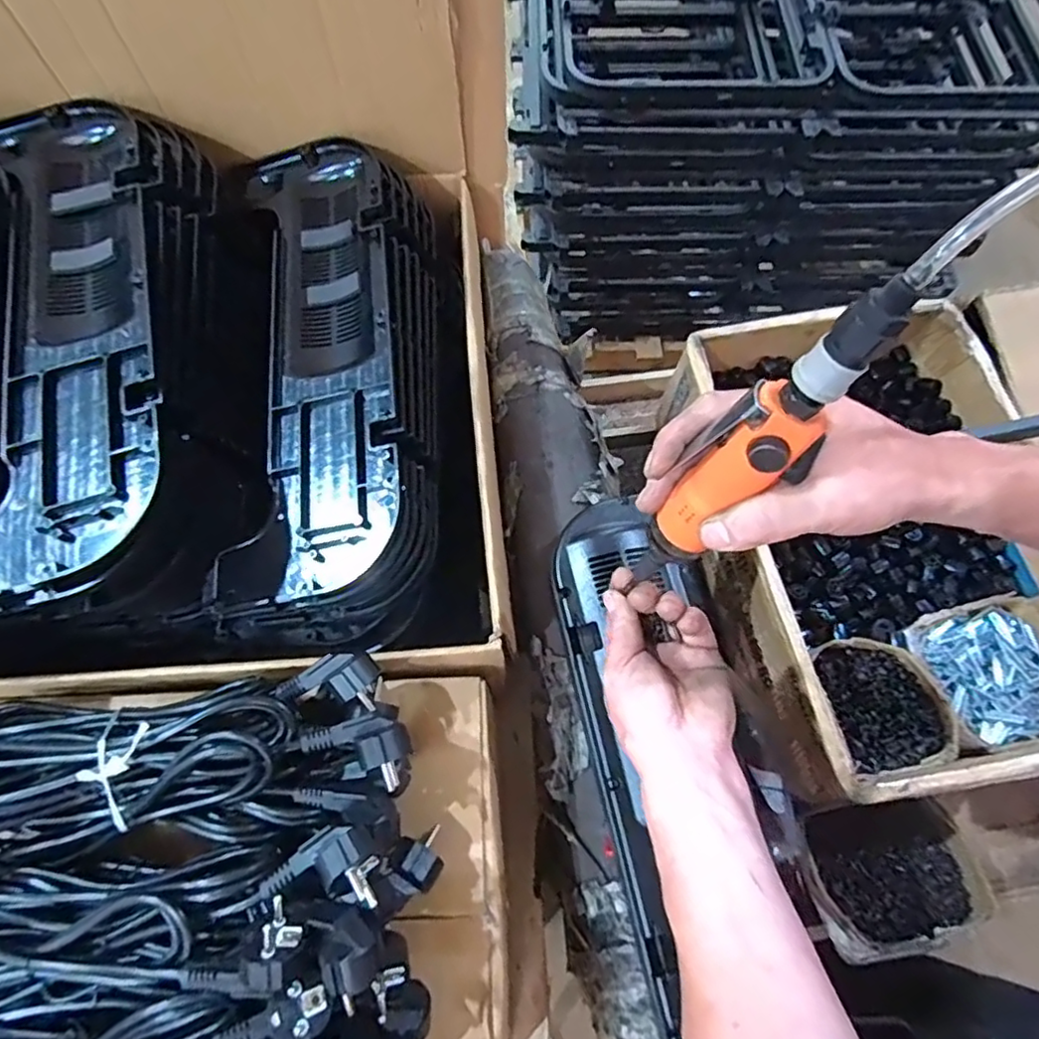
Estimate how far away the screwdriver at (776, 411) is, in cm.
32.6
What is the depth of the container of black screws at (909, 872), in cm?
63.5
